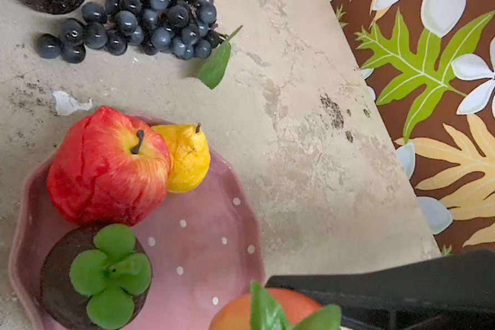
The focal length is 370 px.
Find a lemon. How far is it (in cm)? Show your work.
Position in the image: (184, 138)
Endpoints: (177, 125), (193, 188)
Size in the image = √((193 - 177)² + (188 - 125)²) = 65 px
Physical size ≈ 4.7 cm
Depth = focal length × physical size / size in the image = 370 × 4.7 / 65 = 26.8 cm
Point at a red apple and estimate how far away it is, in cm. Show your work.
Position in the image: (106, 182)
Endpoints: (57, 151), (165, 195)
Size in the image = √((165 - 57)² + (195 - 151)²) = 117 px
Physical size ≈ 6.9 cm
Depth = focal length × physical size / size in the image = 370 × 6.9 / 117 = 21.8 cm
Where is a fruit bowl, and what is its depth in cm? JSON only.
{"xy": [199, 235], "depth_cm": 31.6}
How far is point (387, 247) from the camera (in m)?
0.522
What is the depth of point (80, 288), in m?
0.192
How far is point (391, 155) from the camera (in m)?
0.644
